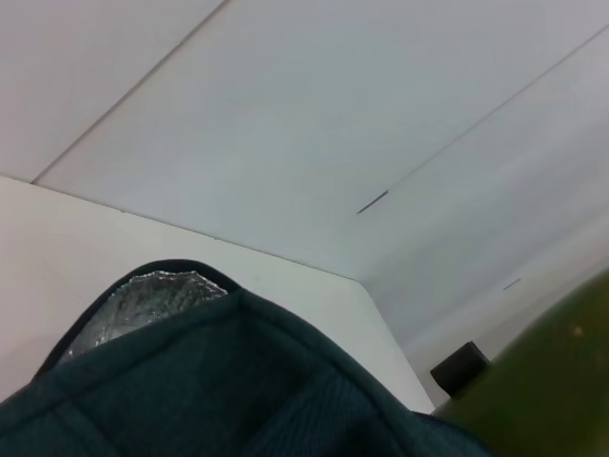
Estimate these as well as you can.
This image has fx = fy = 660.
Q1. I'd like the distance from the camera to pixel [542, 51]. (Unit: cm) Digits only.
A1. 65.5

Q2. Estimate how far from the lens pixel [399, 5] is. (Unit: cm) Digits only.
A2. 50.7

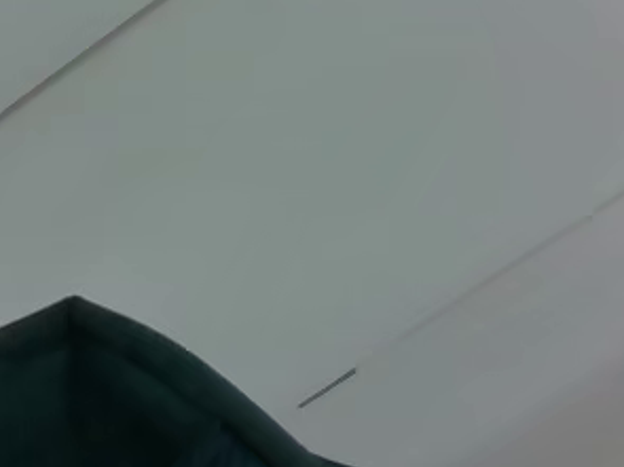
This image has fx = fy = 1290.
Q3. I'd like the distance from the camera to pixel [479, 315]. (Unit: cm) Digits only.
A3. 84.4

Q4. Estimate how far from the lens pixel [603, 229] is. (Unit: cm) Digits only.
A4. 82.2

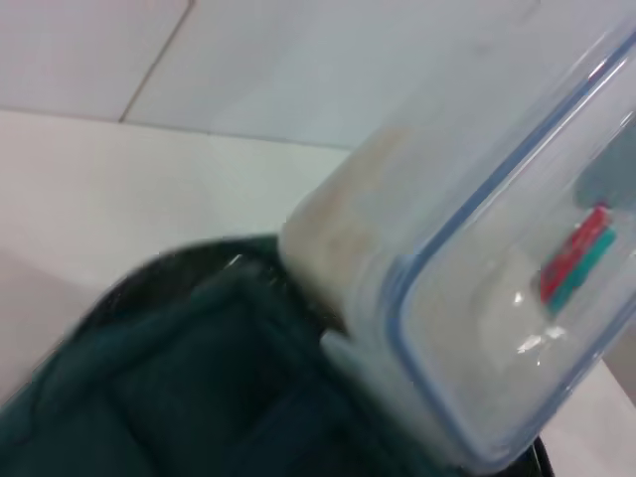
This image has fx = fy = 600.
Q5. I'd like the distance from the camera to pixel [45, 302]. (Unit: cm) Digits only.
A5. 37.2

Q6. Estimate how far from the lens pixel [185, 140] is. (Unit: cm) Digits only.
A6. 55.0

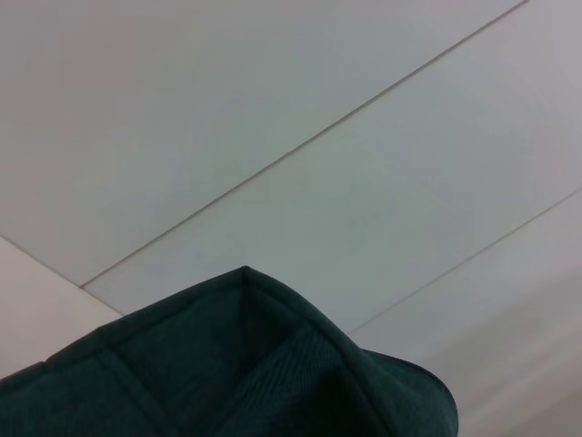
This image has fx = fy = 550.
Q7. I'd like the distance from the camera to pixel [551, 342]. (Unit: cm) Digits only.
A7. 119.4

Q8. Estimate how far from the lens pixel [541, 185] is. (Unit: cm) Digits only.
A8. 71.8

